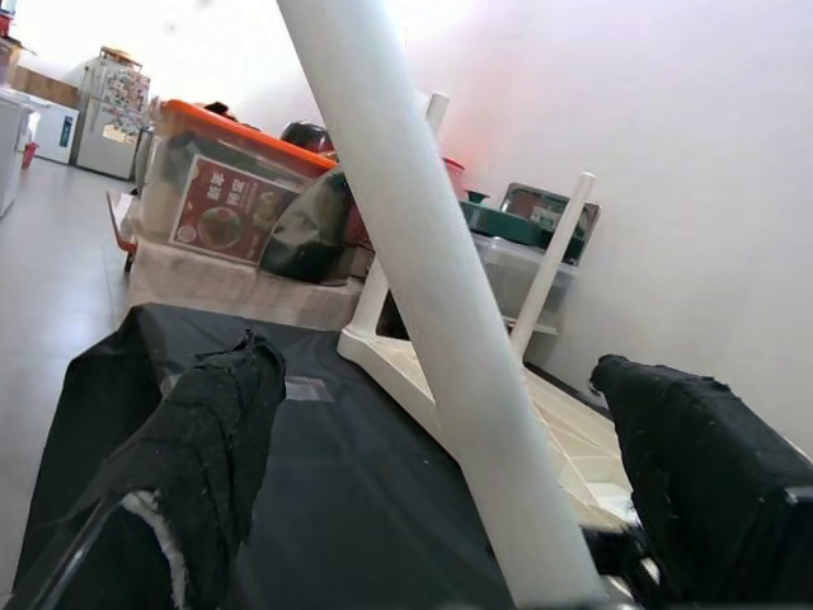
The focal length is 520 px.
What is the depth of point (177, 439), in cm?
6.6
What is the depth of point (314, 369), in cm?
67.6
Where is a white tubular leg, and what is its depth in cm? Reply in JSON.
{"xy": [348, 45], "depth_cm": 16.7}
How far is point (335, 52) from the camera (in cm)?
16.9
